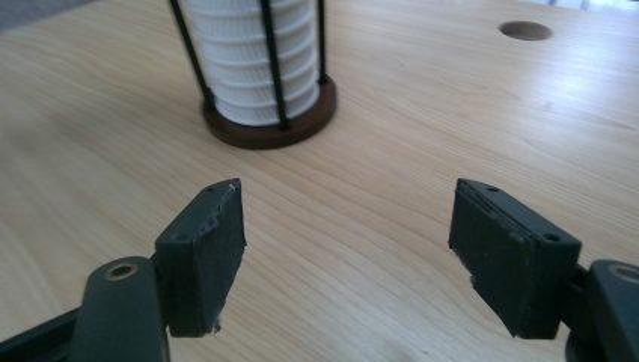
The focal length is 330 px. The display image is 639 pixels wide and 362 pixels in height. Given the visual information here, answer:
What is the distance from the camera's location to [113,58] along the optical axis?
348 millimetres

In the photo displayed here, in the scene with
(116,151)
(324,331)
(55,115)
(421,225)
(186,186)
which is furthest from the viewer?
(55,115)

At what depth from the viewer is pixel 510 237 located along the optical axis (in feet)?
0.237

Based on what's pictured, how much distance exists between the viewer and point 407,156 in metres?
0.217

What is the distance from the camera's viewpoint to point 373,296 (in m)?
0.153

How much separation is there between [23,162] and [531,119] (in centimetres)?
37.1

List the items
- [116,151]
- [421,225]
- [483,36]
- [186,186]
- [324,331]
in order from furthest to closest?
[483,36] > [116,151] > [186,186] > [421,225] > [324,331]

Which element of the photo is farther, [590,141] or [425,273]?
[590,141]

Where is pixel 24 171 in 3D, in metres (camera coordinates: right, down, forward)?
(-0.209, -0.007, 0.231)

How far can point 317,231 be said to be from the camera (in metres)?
0.180

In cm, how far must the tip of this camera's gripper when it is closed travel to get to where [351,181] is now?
9.2

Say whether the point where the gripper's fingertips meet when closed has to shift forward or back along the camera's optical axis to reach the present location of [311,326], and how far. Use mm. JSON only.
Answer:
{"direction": "forward", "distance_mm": 34}

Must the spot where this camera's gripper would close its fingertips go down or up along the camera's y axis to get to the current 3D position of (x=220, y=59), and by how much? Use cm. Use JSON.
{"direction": "up", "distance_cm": 7.7}

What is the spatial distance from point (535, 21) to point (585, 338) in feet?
1.276

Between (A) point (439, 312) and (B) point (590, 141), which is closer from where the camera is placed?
(A) point (439, 312)

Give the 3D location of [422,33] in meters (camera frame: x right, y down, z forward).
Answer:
(0.108, -0.153, 0.341)

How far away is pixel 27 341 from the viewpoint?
0.055m

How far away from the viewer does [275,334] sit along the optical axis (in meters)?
0.145

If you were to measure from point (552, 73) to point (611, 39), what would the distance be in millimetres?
94

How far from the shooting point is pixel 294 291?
6.19 inches

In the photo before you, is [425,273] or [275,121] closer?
[425,273]

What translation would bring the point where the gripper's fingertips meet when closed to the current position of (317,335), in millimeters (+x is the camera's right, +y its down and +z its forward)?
(-10, 61, 31)

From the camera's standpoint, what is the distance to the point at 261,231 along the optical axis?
183 millimetres

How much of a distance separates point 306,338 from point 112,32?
1.431ft

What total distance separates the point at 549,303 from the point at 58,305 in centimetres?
20.2

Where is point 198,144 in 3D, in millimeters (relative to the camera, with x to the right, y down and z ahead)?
(-88, -27, 239)

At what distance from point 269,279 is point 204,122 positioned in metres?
0.148
